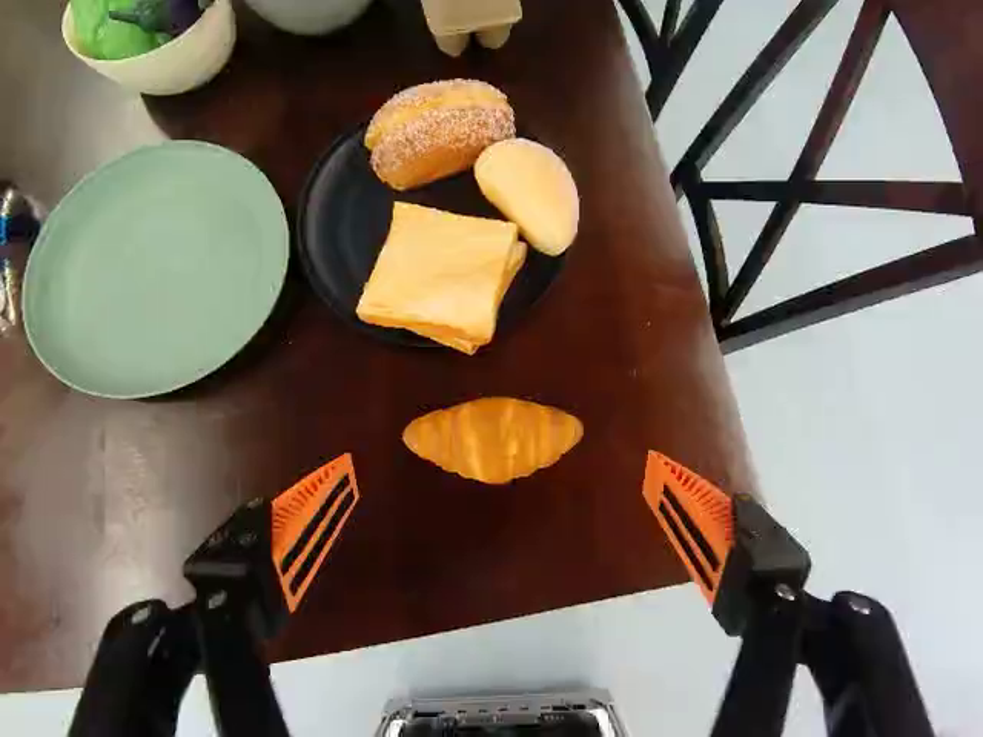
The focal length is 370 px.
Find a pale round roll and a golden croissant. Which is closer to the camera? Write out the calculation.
Pale round roll: at (524, 177), depth ≈ 30.3 cm
Golden croissant: at (493, 438), depth ≈ 27.4 cm
Compare the depths: 27.4 < 30.3
Closer: golden croissant
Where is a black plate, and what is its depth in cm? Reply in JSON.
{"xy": [346, 206], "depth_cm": 35.1}
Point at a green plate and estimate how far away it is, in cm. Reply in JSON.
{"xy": [155, 275], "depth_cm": 33.5}
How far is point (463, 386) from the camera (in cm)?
32.6
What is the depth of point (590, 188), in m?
0.36
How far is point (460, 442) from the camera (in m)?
0.28
